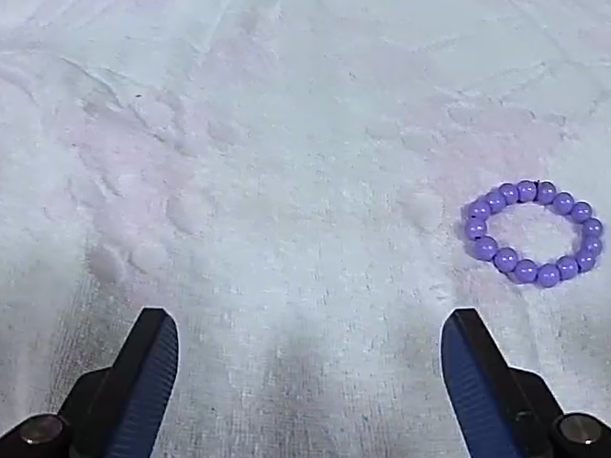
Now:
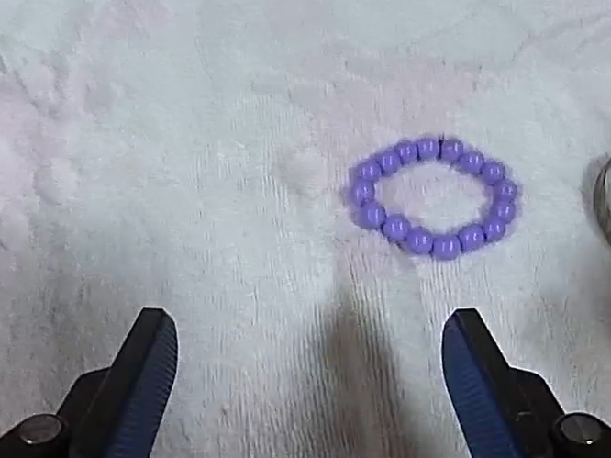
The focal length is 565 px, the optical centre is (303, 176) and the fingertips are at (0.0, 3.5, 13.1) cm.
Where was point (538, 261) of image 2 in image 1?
out of view
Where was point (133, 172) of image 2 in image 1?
[264, 206]
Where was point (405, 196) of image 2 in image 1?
[510, 232]
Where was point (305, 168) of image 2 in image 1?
[423, 206]
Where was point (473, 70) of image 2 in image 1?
[559, 122]
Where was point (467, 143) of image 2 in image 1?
[559, 187]
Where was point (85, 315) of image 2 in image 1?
[228, 337]
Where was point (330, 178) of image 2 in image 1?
[445, 215]
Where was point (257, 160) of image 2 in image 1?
[380, 198]
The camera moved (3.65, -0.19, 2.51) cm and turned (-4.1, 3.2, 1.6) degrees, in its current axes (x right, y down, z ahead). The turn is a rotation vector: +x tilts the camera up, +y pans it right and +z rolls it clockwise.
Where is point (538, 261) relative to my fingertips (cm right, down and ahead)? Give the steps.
Match in image 1: out of view, so can't triangulate
Depth ≈ 18.0 cm
Right of the camera ≈ 8.1 cm
Down from the camera ≈ 2.9 cm
Offset = (right, down, depth) - fingertips = (8.1, 2.9, 18.0) - (0.0, 3.5, 13.1) = (8.1, -0.6, 4.9) cm
Between the fingers? no
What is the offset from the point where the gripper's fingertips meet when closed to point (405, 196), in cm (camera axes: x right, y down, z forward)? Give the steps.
Match in image 1: (510, 232)
Lens distortion: too large to triangulate
Depth ≈ 19.9 cm
Right of the camera = (x - centre x) × depth / focal length = (405 - 303) × 19.9 / 565 = 3.6 cm
Down from the camera = (y - centre y) × depth / focal length = (196 - 176) × 19.9 / 565 = 0.7 cm
Offset = (right, down, depth) - fingertips = (3.6, 0.7, 19.9) - (0.0, 3.5, 13.1) = (3.6, -2.8, 6.8) cm
Between the fingers? no
